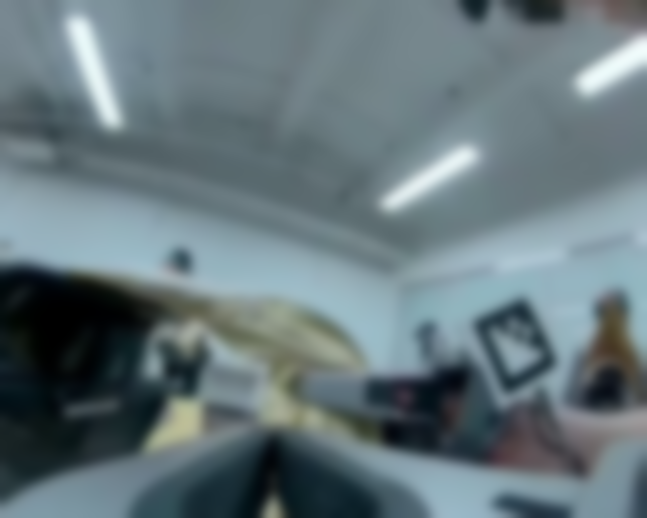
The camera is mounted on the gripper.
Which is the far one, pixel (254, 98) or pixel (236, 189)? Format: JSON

{"result": "pixel (236, 189)"}

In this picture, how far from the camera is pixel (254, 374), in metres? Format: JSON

{"result_m": 3.15}

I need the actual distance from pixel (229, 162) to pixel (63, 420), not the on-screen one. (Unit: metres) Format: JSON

{"result_m": 3.69}

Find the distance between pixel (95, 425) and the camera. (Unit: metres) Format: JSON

{"result_m": 0.22}

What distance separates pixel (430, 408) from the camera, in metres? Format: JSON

{"result_m": 0.16}

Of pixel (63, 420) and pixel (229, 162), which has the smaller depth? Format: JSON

{"result": "pixel (63, 420)"}

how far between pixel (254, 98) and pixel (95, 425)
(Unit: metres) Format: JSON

{"result_m": 3.48}

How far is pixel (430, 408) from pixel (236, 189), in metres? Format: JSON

{"result_m": 3.67}

